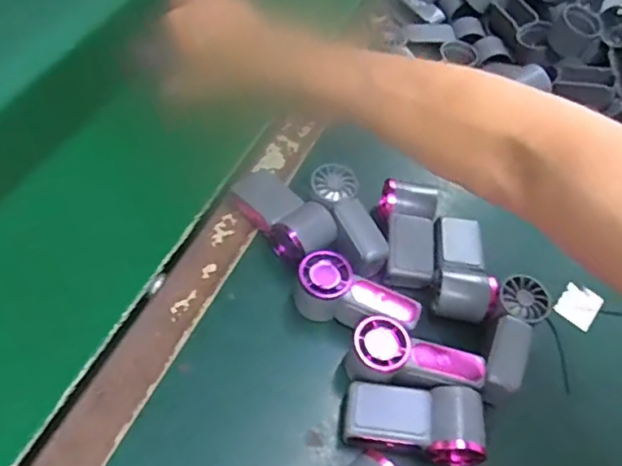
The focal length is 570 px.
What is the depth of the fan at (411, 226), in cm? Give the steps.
Edges: (407, 182), (401, 287)
True span ≈ 8.7 cm
Span in pixels = √((407 − 401)² + (287 − 182)²) = 105 px
Depth = focal length × true span ÷ span in pixels = 570 × 8.7 ÷ 105 = 47.2 cm
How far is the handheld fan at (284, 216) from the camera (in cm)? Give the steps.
Edges: (252, 173), (317, 250)
True span ≈ 8.4 cm
Span in pixels = √((317 − 252)² + (250 − 173)²) = 101 px
Depth = focal length × true span ÷ span in pixels = 570 × 8.4 ÷ 101 = 47.4 cm
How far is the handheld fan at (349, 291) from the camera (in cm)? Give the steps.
Edges: (295, 286), (421, 309)
True span ≈ 9.5 cm
Span in pixels = √((421 − 295)² + (309 − 286)²) = 128 px
Depth = focal length × true span ÷ span in pixels = 570 × 9.5 ÷ 128 = 42.3 cm
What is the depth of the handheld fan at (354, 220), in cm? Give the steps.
Edges: (322, 164), (376, 274)
True span ≈ 10.0 cm
Span in pixels = √((376 − 322)² + (274 − 164)²) = 123 px
Depth = focal length × true span ÷ span in pixels = 570 × 10.0 ÷ 123 = 46.3 cm
